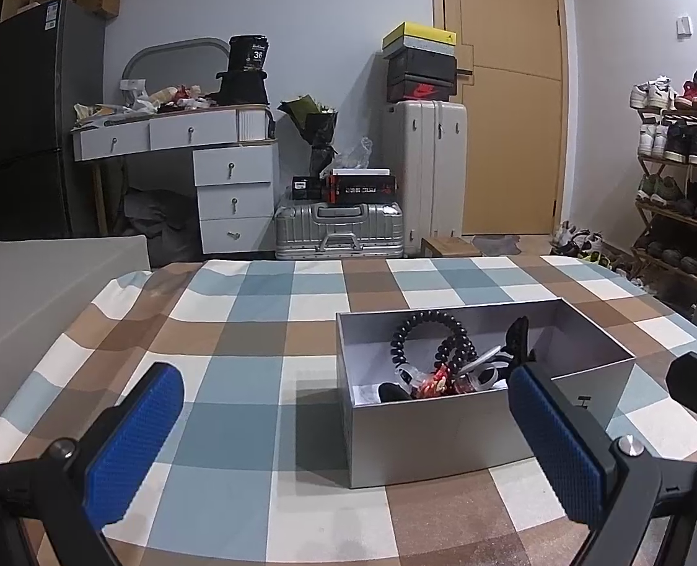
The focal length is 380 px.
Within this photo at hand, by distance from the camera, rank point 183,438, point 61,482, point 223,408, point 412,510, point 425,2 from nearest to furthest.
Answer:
point 61,482 < point 412,510 < point 183,438 < point 223,408 < point 425,2

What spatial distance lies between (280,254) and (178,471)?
122.3 centimetres

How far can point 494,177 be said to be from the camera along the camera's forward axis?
2077 millimetres

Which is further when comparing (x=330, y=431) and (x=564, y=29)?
(x=564, y=29)

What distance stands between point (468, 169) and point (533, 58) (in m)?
0.843

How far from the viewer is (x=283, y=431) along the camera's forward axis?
235mm

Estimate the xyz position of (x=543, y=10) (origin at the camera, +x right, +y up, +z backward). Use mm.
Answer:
(1210, 1649, -1670)

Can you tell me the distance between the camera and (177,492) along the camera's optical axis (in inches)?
7.01

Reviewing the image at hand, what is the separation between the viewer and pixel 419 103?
1.410m

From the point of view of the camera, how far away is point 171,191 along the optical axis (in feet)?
5.752

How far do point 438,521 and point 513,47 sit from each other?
2.372m

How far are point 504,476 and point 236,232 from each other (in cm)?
154.5

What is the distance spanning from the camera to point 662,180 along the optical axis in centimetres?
116.2

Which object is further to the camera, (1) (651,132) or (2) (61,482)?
(1) (651,132)

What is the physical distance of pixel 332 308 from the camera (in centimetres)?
40.5

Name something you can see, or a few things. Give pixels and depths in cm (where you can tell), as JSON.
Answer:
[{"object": "small red trinket", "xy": [432, 382], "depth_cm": 20.9}, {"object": "black bead bracelet", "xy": [423, 332]}, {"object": "drawer desk", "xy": [228, 171], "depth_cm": 147.4}, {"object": "grey open box", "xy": [432, 431], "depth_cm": 17.9}, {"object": "silver suitcase", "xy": [339, 230], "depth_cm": 136.8}]

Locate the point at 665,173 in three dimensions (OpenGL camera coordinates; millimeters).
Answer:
(1425, 460, -1213)

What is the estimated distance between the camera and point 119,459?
6.2 cm
